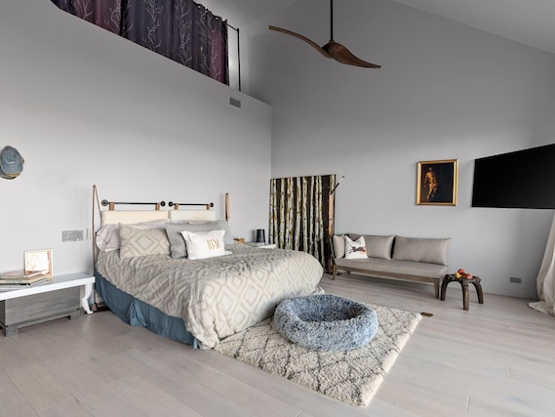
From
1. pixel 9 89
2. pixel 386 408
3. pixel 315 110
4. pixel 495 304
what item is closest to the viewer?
pixel 386 408

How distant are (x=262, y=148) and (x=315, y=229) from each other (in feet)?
6.15

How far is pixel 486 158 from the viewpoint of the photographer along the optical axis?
3.87 m

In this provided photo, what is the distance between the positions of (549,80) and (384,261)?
2.94m

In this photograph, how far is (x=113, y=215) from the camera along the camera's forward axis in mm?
3575

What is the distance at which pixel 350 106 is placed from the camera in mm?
5191

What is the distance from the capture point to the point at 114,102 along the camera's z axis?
12.1 ft

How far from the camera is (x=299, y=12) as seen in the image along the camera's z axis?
210 inches

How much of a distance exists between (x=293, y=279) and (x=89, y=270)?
231cm

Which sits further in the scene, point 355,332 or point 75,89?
point 75,89

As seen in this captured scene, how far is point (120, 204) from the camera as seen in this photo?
3722mm

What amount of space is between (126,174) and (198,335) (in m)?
2.40

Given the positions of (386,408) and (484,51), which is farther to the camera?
(484,51)

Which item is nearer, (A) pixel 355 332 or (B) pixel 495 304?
(A) pixel 355 332

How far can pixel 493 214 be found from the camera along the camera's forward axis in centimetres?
406

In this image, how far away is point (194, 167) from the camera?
4.68 metres

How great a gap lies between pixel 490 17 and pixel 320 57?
2.71 metres

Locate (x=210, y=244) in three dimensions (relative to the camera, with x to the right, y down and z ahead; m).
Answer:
(-0.77, 0.41, 3.46)

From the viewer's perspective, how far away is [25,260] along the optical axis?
2915mm

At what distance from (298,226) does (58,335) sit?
3932 mm

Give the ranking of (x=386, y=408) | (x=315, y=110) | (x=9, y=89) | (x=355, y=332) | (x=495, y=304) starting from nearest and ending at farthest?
(x=386, y=408) < (x=355, y=332) < (x=9, y=89) < (x=495, y=304) < (x=315, y=110)

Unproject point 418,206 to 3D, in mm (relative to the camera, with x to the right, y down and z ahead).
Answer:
(2113, -29, 4603)

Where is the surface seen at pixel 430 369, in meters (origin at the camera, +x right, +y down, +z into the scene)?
(1.08, 1.14, 2.17)
